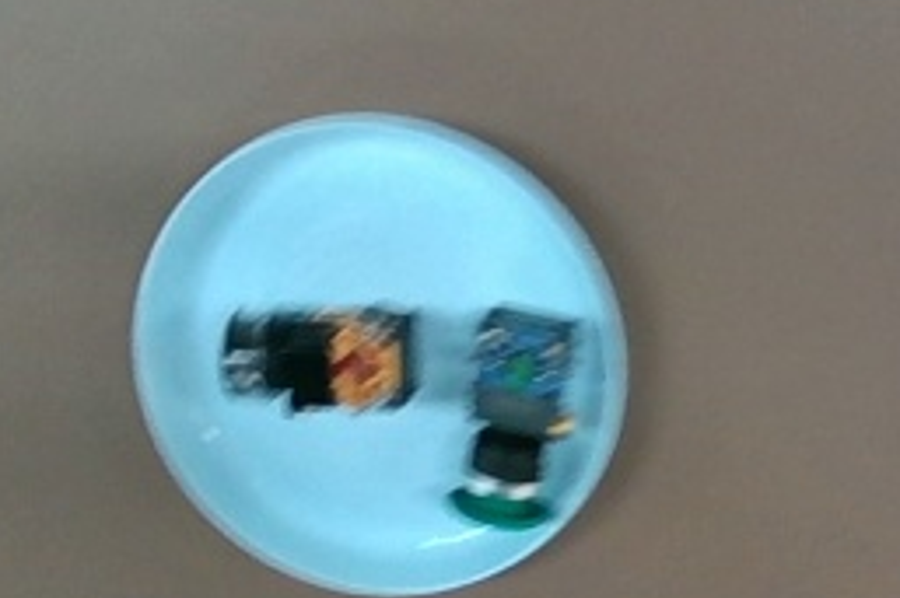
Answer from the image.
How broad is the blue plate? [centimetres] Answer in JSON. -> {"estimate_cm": 18.7}
